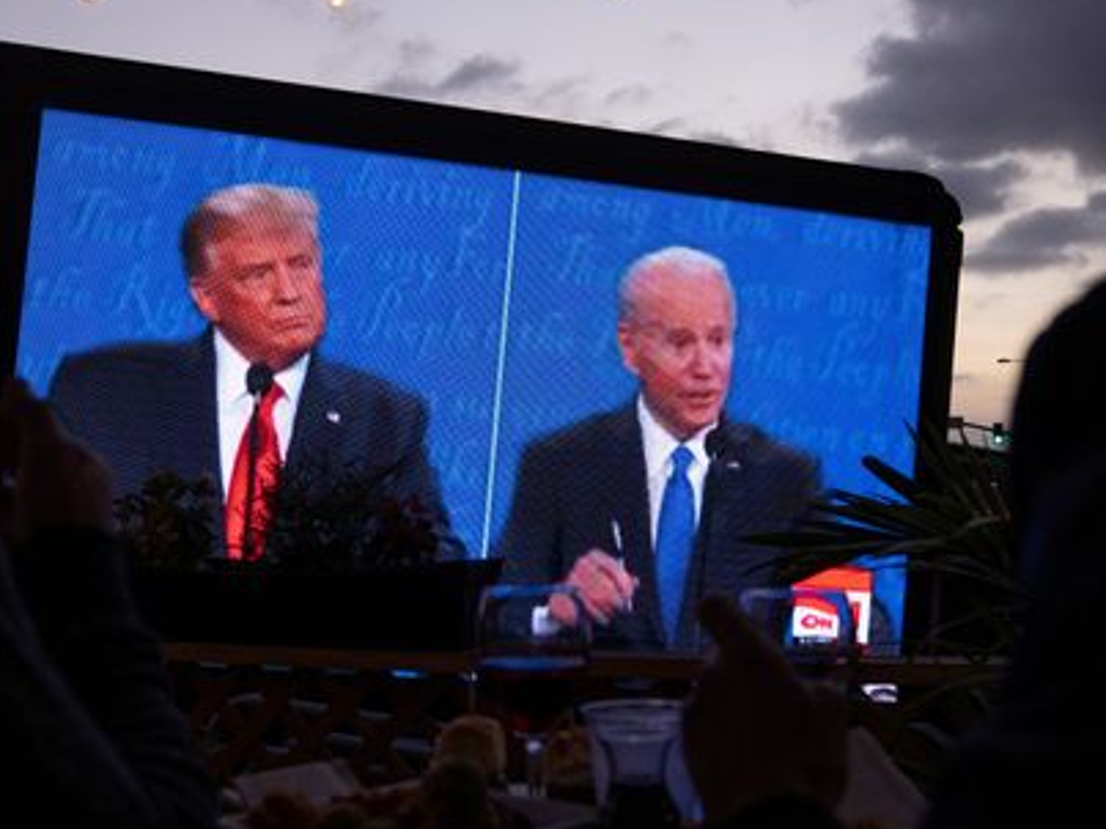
**Which one is closer to the lens, the wine glass at column 531, row 660 or pixel column 745, row 791, in this image?**
pixel column 745, row 791

**How far apart, point to point, are the wine glass at column 531, row 660 and pixel column 802, row 745?**
about 13.2 inches

**what depth is pixel column 769, row 794 at**
about 40.7 inches

**What is the depth value of pixel column 802, row 745?**
about 41.0 inches

**depth from camera for pixel column 756, row 786**
about 40.9 inches

**Estimate the true distance between pixel column 745, row 791 and pixel column 769, row 794.**
about 0.6 inches

